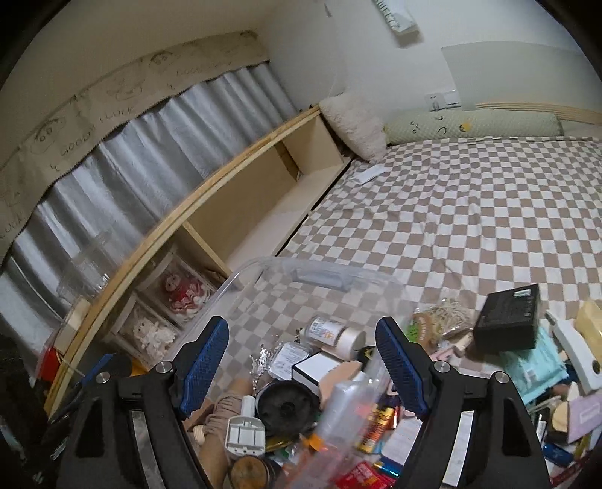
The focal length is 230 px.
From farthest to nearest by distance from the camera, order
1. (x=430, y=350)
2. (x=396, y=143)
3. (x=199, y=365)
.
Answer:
(x=396, y=143) → (x=430, y=350) → (x=199, y=365)

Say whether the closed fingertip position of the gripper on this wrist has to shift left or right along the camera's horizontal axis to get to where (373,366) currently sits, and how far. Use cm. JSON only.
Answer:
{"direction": "right", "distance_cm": 5.6}

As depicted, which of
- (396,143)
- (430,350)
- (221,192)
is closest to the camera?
(430,350)

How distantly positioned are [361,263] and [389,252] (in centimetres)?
7.5

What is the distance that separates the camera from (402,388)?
7.9cm

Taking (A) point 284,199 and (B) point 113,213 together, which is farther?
(A) point 284,199

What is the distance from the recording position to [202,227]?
30.90 inches

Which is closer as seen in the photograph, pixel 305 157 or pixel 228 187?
pixel 228 187

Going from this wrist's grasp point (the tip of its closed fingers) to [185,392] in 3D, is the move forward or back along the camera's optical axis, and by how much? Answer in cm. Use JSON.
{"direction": "back", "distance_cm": 6.5}

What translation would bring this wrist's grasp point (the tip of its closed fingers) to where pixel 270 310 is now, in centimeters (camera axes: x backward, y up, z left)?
(-40.4, -8.6, 7.7)

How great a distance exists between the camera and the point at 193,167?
801mm

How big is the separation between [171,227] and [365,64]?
3.613 feet

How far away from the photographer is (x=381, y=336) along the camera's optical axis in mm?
108

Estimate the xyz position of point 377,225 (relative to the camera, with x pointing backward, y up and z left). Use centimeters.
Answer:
(-60.7, 8.9, -20.2)

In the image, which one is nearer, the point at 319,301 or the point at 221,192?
the point at 319,301

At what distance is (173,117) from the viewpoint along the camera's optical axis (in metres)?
0.696

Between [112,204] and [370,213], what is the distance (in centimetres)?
85.1

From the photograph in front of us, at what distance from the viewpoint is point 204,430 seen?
0.757 ft

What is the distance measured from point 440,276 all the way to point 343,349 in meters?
0.272

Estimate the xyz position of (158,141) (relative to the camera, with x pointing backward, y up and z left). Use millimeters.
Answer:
(-669, 439, 544)

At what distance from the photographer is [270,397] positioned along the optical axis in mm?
225

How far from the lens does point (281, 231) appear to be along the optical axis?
2.582 feet

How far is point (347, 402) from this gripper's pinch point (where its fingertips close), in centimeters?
13.2

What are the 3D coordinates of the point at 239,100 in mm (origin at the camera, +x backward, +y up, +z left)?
(-886, 752, 304)

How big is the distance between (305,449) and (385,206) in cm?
62.6

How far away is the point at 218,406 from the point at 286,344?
6.77 inches

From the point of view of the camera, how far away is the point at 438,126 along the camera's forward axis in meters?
0.763
